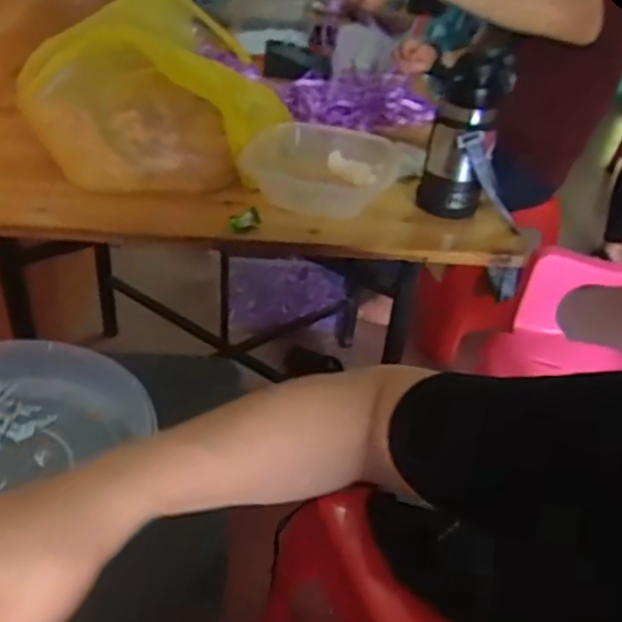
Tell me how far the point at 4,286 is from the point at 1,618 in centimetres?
97.9

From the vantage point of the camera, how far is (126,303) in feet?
5.888

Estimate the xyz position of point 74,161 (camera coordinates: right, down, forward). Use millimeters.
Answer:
(-332, -209, 910)

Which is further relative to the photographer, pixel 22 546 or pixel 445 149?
pixel 445 149

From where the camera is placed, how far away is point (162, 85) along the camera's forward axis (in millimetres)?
874

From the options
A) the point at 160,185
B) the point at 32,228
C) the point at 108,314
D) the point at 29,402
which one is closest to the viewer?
the point at 29,402

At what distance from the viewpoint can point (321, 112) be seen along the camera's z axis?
1.232m

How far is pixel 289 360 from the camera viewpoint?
1896 mm

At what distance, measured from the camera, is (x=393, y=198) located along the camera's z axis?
922 mm

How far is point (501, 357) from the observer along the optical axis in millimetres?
1454

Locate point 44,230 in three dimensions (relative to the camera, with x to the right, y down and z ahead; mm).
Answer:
(-346, -104, 844)

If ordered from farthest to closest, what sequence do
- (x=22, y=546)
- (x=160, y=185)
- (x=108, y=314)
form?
(x=108, y=314)
(x=160, y=185)
(x=22, y=546)

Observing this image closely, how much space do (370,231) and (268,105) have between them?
26.4cm

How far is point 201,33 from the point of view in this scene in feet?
3.832

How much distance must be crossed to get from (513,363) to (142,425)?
3.689 feet

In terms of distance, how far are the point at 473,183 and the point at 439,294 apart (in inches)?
25.63

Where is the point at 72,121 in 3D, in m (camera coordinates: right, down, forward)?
(-0.319, -0.254, 0.868)

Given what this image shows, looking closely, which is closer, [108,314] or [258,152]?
[258,152]

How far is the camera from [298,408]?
419mm

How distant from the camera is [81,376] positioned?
1.853 ft

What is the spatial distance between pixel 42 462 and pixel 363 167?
67.2 centimetres

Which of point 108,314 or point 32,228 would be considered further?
point 108,314

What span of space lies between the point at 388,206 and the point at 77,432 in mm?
547
